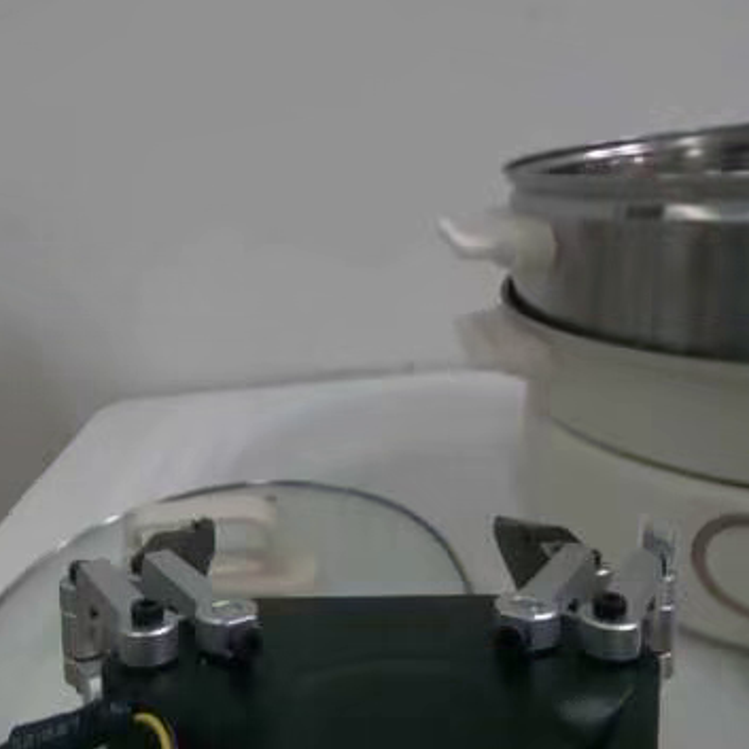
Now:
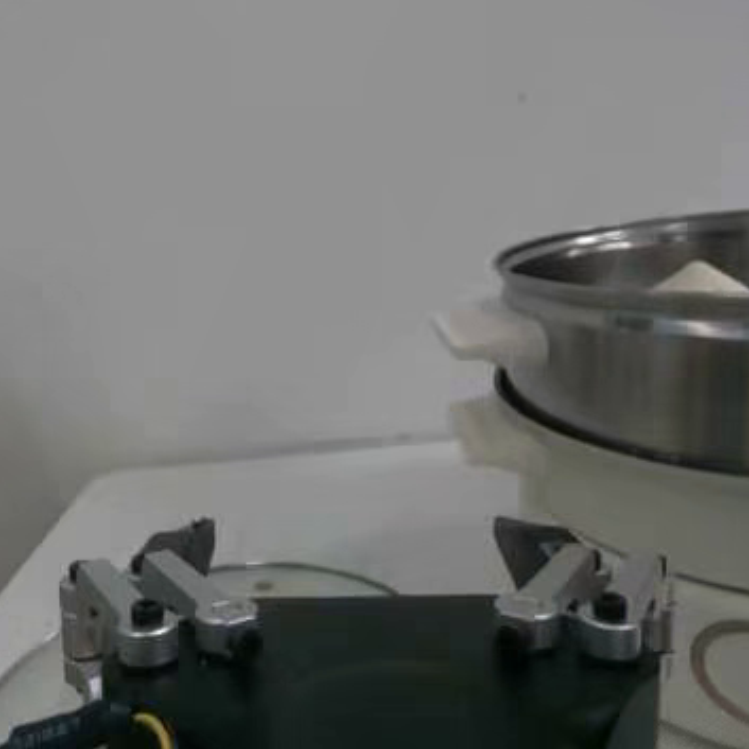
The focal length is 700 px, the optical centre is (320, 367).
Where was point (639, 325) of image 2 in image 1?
[650, 214]
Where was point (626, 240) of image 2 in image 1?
[641, 155]
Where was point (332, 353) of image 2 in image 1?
[338, 282]
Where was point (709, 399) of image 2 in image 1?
[720, 286]
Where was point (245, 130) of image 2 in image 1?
[250, 49]
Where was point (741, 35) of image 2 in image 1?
out of view
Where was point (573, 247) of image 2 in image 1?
[586, 161]
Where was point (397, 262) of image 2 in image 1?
[406, 187]
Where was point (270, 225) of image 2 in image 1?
[276, 150]
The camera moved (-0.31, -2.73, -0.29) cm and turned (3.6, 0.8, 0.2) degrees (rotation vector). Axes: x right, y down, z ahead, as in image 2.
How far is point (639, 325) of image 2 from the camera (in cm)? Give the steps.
Match in image 1: (650, 214)
Lens distortion: small
With the camera's turn undone = (650, 214) rotated by (-3.6, -0.8, -0.2) degrees = (634, 259)
Shift in y = 259 - 325 = -66 px
Pixels from centre = 259 - 367 = -108 px
Depth = (focal length × move down - pixels from centre × move ahead) / shift = (700 × (-2.73) - (-108) × (-0.29)) / (-66) = (-1911 - 31.32) / (-66) = -1942.32 / (-66) = 29.4 cm
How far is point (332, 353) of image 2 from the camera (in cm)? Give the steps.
Match in image 1: (338, 282)
Lens distortion: small
With the camera's turn undone = (338, 282) rotated by (-3.6, -0.8, -0.2) degrees = (328, 326)
Shift in y = 326 - 353 = -27 px
Pixels from centre = 326 - 367 = -41 px
Depth = (focal length × move down - pixels from centre × move ahead) / shift = (700 × (-2.73) - (-41) × (-0.29)) / (-27) = (-1911 - 11.89) / (-27) = -1922.89 / (-27) = 71.2 cm
